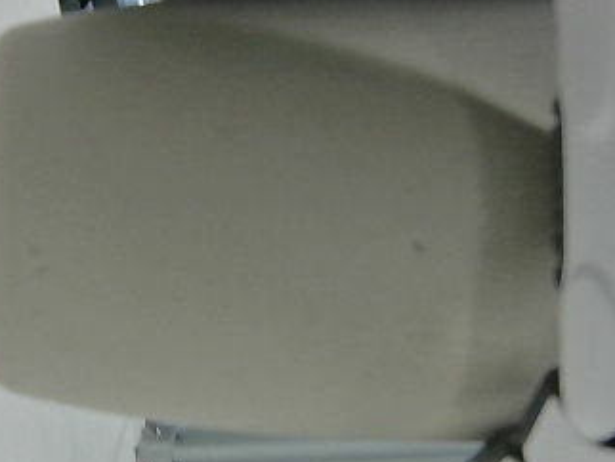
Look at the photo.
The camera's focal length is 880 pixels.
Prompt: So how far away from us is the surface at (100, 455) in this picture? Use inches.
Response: 21.0 in.

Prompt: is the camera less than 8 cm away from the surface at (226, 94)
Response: No.

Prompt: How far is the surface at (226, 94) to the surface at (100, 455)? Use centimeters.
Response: 46.9 cm.

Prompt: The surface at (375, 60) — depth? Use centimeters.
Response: 10.3 cm.

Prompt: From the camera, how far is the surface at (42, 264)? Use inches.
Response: 4.1 in.

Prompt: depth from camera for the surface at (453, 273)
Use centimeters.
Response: 9.8 cm.

